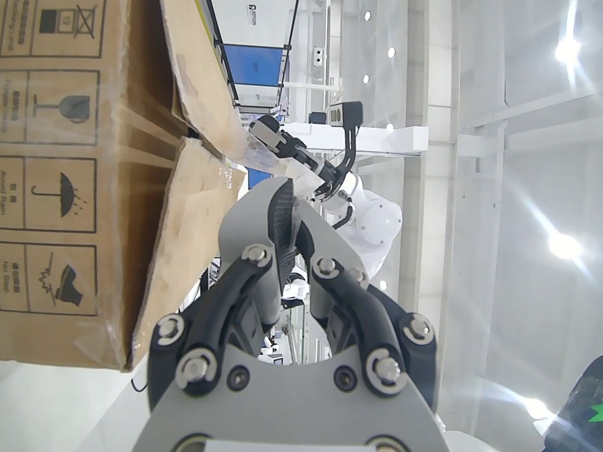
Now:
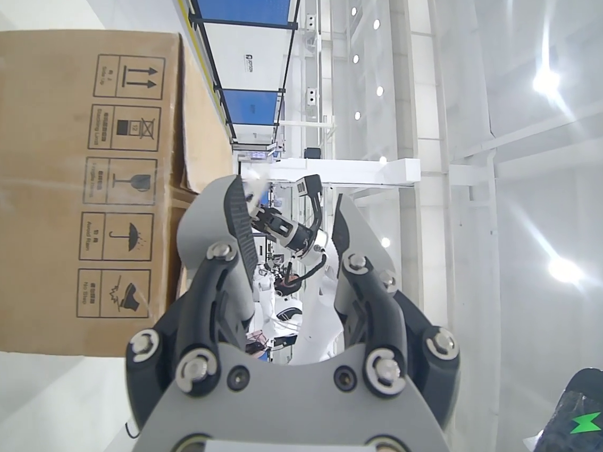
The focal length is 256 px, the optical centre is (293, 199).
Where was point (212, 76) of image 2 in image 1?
[212, 29]
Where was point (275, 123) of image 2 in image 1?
[279, 84]
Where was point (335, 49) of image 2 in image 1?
[346, 4]
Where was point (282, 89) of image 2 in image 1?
[287, 46]
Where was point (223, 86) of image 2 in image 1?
[224, 41]
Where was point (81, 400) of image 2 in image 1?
[59, 381]
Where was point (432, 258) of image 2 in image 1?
[432, 229]
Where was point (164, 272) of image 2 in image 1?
[118, 249]
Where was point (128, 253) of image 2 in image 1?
[62, 220]
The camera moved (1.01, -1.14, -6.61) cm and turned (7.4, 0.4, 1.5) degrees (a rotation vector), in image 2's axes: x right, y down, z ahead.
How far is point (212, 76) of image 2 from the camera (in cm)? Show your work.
In image 1: (212, 29)
Lens distortion: too large to triangulate
Estimated depth ≈ 385.7 cm
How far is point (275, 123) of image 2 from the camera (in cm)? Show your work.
In image 1: (279, 84)
Lens distortion: small
Corrected for the turn = (279, 84) rotated by (-7.4, -0.4, -1.5) degrees = (275, 122)
Parallax in y = 122 − 123 = -1 px, too small to triangulate
Estimated depth ≈ 541.8 cm
